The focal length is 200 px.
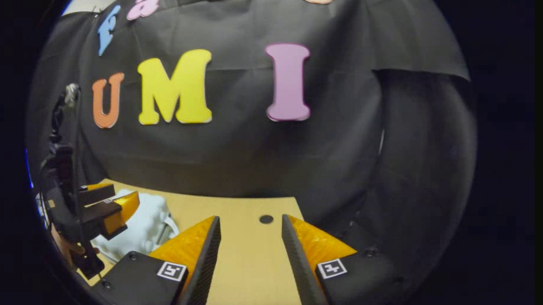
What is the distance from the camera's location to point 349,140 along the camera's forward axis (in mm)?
805

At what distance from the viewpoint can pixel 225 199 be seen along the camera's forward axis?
851 mm

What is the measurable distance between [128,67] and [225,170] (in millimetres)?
758

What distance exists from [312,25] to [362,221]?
1115 millimetres

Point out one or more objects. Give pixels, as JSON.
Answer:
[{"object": "suitcase", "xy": [144, 227]}]

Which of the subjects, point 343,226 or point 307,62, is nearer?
point 307,62

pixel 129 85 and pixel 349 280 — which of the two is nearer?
pixel 349 280

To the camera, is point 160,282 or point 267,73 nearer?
point 160,282

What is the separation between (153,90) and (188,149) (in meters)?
0.341

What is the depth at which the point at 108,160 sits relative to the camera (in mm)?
804

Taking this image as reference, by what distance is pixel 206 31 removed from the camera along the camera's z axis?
2.065 ft

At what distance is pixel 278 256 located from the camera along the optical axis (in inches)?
20.70

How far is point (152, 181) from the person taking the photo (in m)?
0.834

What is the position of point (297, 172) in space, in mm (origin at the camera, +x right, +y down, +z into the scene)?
(115, 95, 836)

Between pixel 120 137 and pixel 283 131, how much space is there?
80.3 centimetres

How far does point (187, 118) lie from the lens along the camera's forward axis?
737mm

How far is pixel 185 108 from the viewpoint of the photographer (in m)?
0.725

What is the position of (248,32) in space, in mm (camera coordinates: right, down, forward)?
(-71, -547, 640)
